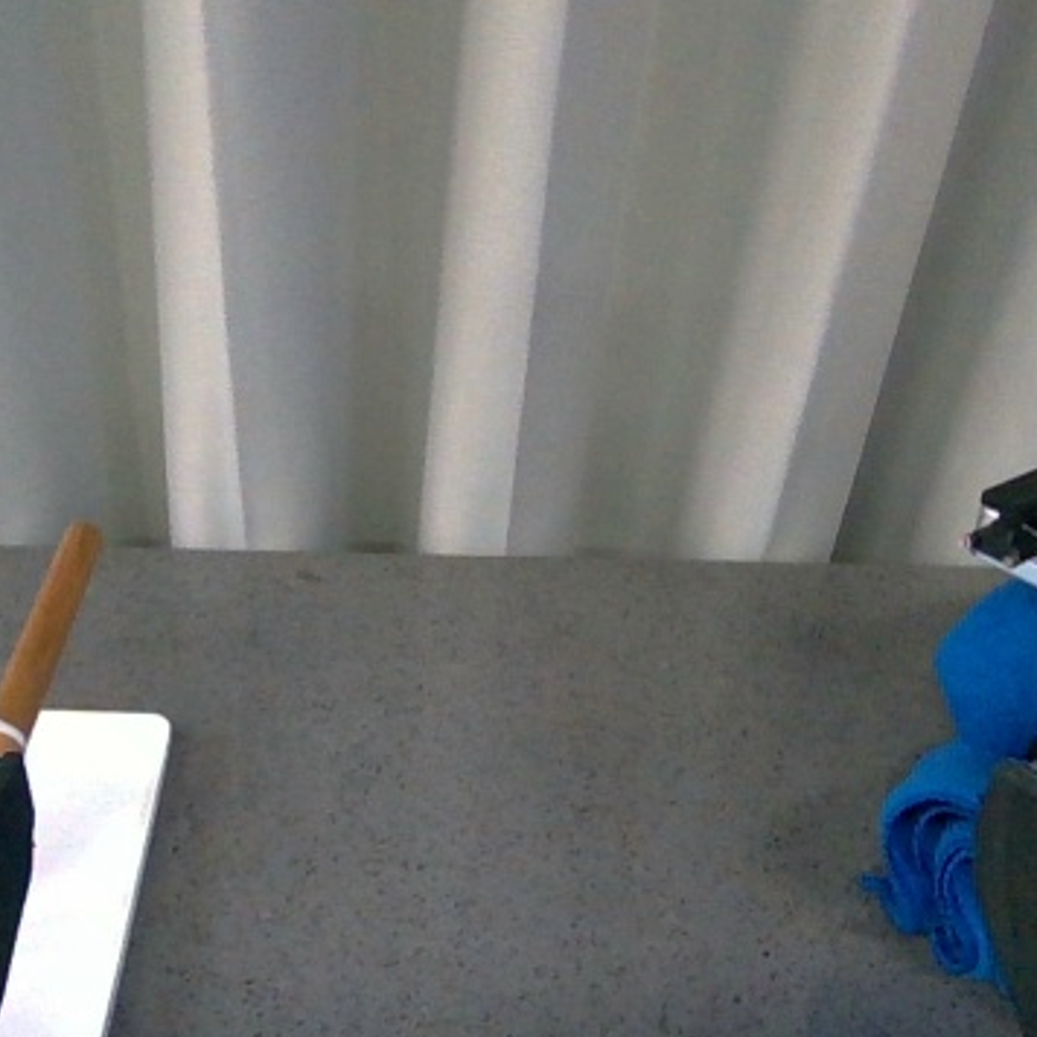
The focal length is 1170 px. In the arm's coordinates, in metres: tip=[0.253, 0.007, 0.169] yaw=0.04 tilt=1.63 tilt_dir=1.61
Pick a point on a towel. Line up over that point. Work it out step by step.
Towel: pixel (1000, 653)
Going straight down, the gripper lands: below the image
Gap right in the image: about 0.211 m
Gap up in the image: about 0.266 m
Image right, in the arm's axes = (cos(yaw), sin(yaw)) = (cos(0.04), sin(0.04)) = (0.999, 0.040)
Image up, in the arm's axes = (-sin(yaw), cos(yaw)) = (-0.040, 0.999)
Move = gap right * image right + gap up * image up = 0.211 * (0.999, 0.040) + 0.266 * (-0.040, 0.999) = (0.200, 0.274) m
Target = tip + move = (0.253, 0.007) + (0.200, 0.274) = (0.453, 0.281) m
Length of the move = sqrt(0.200^2 + 0.274^2) = 0.339 m
Lined up before moving (within 0.02 m)? 0.339 >= 0.02, so no
